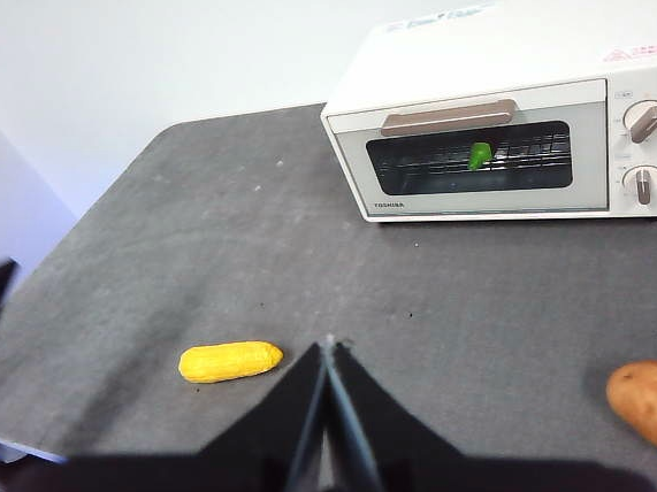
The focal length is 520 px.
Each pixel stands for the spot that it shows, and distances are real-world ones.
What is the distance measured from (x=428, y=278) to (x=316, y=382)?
545 millimetres

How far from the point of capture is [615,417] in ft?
1.484

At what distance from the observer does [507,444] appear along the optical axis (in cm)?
46.9

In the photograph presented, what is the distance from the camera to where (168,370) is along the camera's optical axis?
68.1 centimetres

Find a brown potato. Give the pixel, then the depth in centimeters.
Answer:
[652, 407], 40.3 centimeters

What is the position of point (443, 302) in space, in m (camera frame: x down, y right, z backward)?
(0.066, 0.134, -0.602)

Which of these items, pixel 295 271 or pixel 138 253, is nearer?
pixel 295 271

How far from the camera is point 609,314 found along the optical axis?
0.521 m

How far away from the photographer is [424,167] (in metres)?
0.622

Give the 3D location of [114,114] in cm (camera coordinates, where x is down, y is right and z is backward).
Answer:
(-32.1, -52.2, -127.7)

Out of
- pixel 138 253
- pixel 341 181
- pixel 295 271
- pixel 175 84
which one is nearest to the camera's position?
pixel 295 271

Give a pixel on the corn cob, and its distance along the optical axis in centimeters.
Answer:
[229,361], 60.9 centimeters

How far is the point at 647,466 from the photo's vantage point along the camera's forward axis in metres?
0.418

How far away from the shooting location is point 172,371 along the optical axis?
0.677 m

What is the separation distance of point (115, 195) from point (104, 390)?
0.510m

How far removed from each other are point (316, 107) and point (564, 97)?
0.623 m

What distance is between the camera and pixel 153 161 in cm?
114.0

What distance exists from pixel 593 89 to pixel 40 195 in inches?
62.36

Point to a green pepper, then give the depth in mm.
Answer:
(480,155), 584 mm
